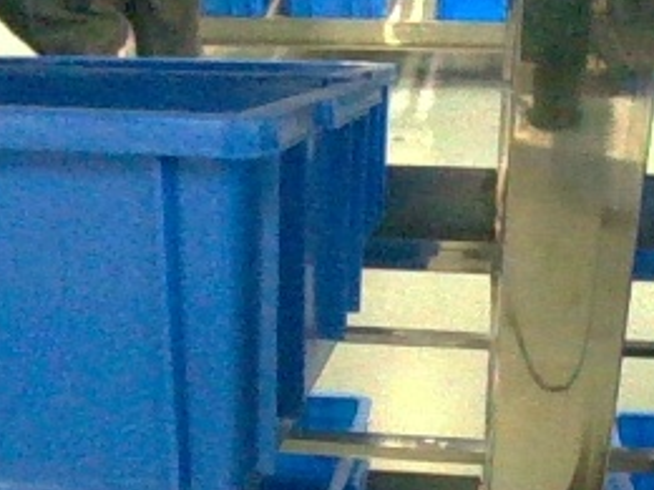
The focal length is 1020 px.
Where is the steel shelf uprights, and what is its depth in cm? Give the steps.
Location: (574, 247)
Edge pixels: (493, 335), (623, 349)
Apparent size = sqrt((623 - 493)^2 + (349 - 335)^2) = 131 px
Physical size: about 4.0 cm
Depth = focal length * physical size / apparent size = 1020 * 4.0 / 131 = 31.1 cm
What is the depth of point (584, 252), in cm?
30.3
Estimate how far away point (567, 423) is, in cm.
33.2
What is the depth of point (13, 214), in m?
0.400
